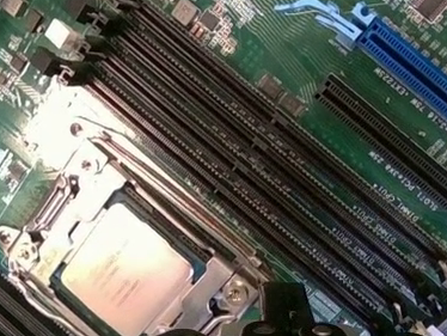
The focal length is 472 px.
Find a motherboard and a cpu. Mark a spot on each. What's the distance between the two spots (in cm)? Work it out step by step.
Motherboard: pixel (256, 15), depth ≈ 14.9 cm
Cpu: pixel (122, 273), depth ≈ 17.0 cm
Offset in the image plane ≈ 9.8 cm
Depth offset = 17.0 − 14.9 = 2.1 cm
Straight-line distance = √(offset in the image plane² + depth offset²) = √(9.8² + 2.1²) = 10.0 cm
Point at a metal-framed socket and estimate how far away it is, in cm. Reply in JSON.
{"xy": [56, 197], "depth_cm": 17.3}
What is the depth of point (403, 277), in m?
0.152
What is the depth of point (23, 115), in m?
0.174
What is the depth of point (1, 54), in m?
0.171
